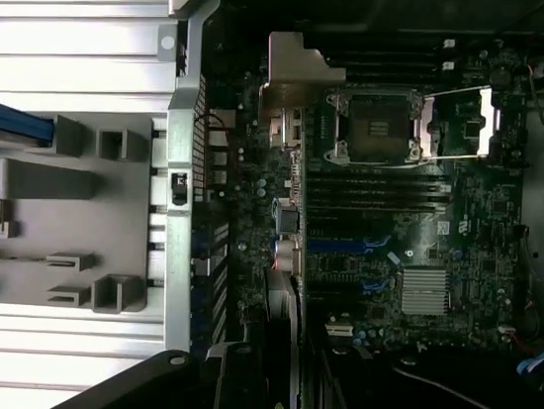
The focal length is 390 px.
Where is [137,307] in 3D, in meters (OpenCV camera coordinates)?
(-0.142, 0.109, 0.406)

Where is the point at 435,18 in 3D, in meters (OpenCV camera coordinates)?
(0.146, -0.166, 0.349)

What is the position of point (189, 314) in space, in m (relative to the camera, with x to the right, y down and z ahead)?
(-0.052, 0.069, 0.242)

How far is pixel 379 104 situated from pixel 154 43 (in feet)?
0.790

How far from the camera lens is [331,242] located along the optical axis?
38.7cm

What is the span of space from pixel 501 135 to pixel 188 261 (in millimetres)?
327

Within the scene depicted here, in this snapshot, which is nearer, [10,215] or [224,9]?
[224,9]

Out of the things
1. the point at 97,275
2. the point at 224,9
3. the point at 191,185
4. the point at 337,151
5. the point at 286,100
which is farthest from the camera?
the point at 97,275

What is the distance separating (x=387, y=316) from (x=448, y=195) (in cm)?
13.3

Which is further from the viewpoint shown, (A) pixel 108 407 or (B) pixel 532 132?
(B) pixel 532 132

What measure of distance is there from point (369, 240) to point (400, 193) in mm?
54

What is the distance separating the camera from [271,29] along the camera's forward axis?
38.1cm

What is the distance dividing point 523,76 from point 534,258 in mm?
181

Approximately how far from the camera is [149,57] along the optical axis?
1.337 feet

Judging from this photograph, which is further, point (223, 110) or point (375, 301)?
point (375, 301)

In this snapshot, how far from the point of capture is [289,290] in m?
0.143

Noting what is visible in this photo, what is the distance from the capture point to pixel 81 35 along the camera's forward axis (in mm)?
411

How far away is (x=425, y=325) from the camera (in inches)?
15.25

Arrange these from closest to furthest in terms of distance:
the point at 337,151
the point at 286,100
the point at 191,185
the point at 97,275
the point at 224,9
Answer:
the point at 286,100, the point at 191,185, the point at 224,9, the point at 337,151, the point at 97,275

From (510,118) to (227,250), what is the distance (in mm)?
305

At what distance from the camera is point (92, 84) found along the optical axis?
41.1 cm

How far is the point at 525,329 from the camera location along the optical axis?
38.4 cm

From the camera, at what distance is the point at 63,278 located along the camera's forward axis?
40.6cm
